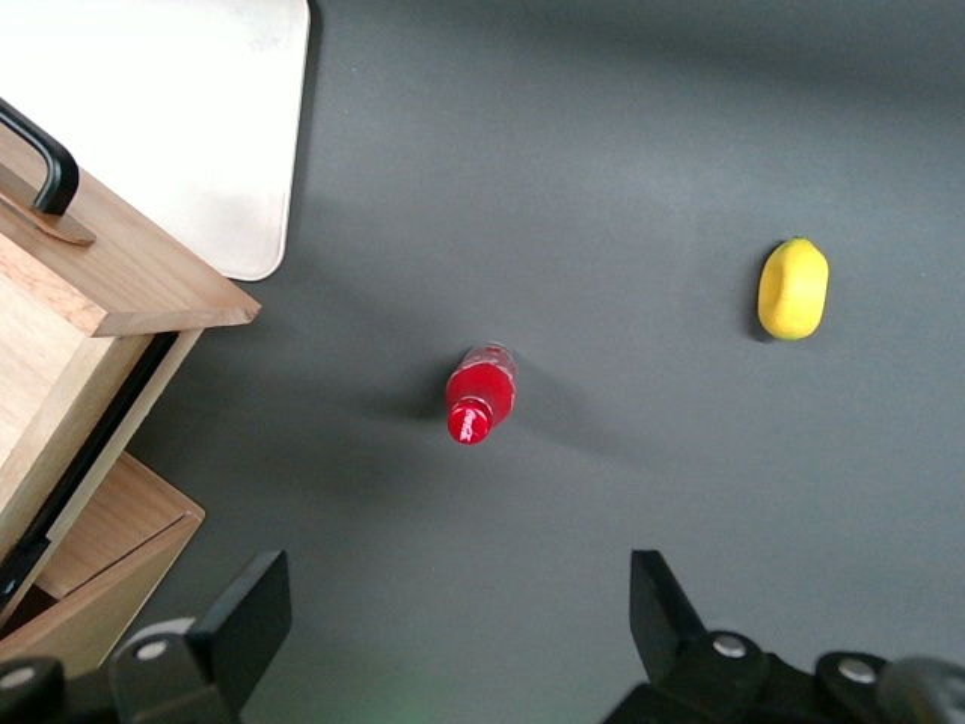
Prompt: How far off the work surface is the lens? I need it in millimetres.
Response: 549mm.

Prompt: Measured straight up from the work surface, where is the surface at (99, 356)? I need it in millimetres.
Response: 279mm.

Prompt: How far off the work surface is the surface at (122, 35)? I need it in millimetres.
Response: 0mm.

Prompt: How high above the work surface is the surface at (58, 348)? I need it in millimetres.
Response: 232mm.

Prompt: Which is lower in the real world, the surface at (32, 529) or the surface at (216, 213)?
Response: The surface at (216, 213).

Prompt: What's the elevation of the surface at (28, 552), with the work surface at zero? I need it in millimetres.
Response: 241mm.

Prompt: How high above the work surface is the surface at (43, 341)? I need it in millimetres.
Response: 230mm.

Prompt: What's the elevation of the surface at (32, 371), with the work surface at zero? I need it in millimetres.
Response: 228mm.

